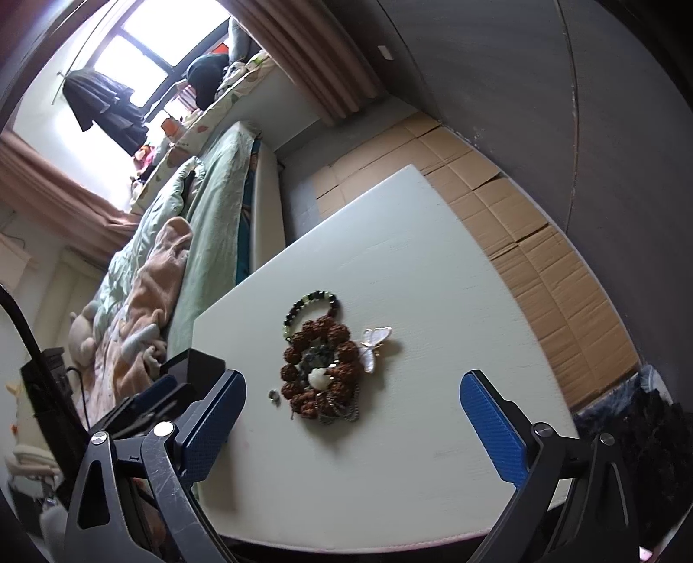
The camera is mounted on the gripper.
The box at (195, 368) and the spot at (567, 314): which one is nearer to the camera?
Looks like the box at (195, 368).
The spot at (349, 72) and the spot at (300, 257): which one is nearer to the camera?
Looks like the spot at (300, 257).
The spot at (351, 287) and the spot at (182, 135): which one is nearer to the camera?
Looks like the spot at (351, 287).
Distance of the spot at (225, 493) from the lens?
Maybe 241 mm.
